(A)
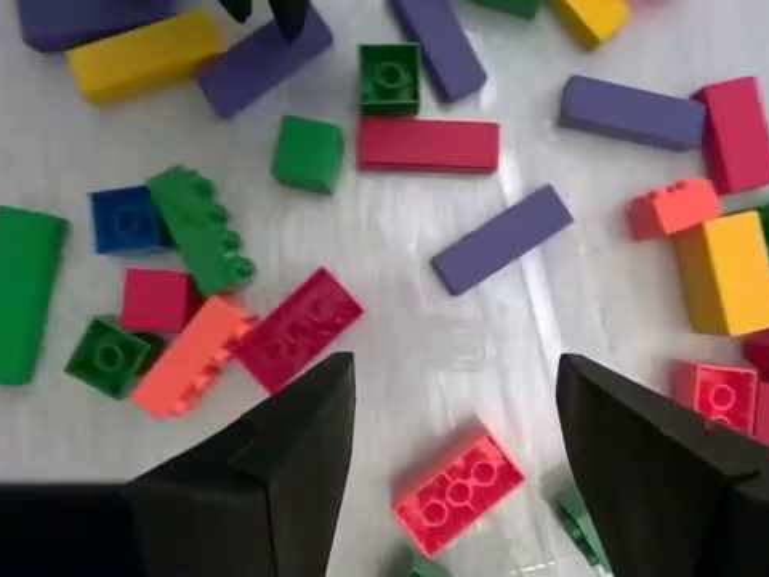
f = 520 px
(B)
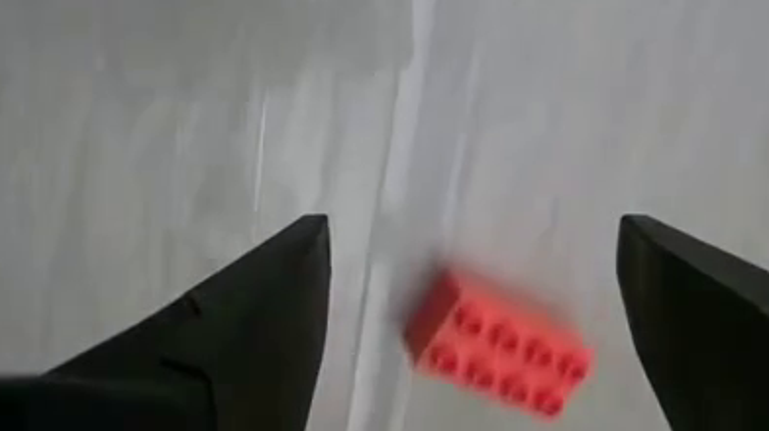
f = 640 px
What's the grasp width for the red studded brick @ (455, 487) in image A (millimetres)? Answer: Around 36 millimetres.
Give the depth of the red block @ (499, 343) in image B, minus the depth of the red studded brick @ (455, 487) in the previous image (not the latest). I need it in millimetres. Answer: -39 millimetres.
